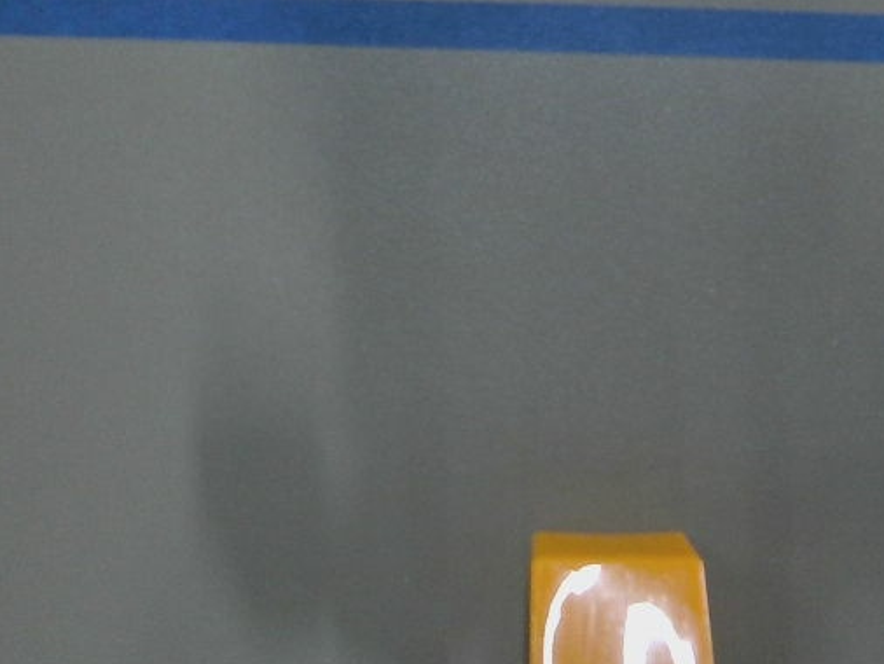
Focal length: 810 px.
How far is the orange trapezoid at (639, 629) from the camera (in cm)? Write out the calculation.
True size ≈ 3.1 cm
Edge pixels: (528, 629), (710, 629)
Apparent size = 710 − 528 = 182 px
Depth = focal length × true size ÷ apparent size = 810 × 3.1 ÷ 182 = 13.8 cm
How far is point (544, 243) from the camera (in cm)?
16.5
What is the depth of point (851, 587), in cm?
16.3
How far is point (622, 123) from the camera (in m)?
0.165
